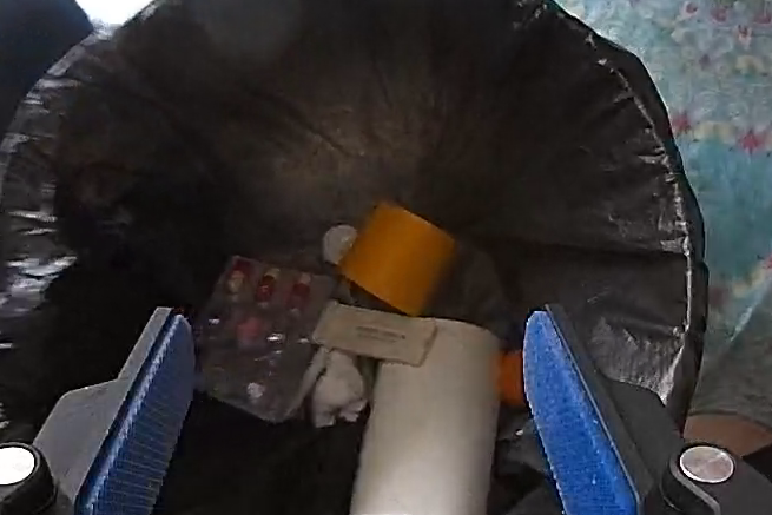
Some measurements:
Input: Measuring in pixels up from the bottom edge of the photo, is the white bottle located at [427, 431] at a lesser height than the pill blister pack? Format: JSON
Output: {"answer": "yes"}
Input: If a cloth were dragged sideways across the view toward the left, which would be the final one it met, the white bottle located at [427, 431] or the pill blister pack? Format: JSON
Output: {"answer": "the pill blister pack"}
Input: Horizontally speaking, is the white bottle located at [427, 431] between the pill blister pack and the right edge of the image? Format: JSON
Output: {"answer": "yes"}
